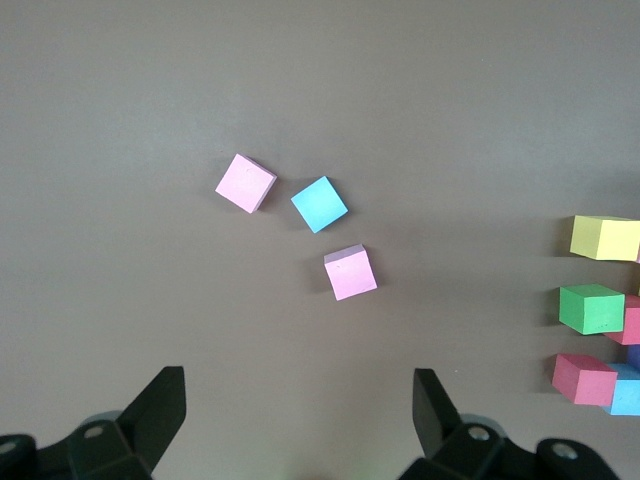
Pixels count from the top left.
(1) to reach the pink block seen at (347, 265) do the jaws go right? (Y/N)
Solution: Y.
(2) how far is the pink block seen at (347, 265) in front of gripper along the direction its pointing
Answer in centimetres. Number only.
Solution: 40.6
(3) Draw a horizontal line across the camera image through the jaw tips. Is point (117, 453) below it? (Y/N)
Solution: Y.
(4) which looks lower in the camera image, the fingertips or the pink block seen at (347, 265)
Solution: The fingertips.
